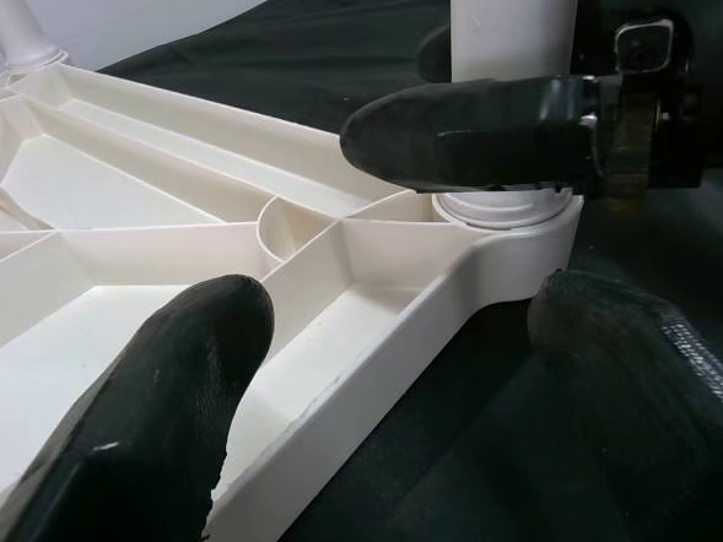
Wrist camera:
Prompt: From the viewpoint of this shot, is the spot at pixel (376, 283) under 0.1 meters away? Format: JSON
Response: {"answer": false}

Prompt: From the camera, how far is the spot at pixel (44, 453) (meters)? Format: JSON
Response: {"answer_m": 0.058}

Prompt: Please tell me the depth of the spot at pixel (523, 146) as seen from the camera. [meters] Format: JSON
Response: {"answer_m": 0.123}

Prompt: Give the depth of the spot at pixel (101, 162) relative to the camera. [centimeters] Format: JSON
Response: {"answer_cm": 33.1}

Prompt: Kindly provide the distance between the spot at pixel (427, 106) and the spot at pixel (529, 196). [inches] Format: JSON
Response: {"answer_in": 2.1}

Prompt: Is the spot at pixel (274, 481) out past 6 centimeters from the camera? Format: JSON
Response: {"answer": true}

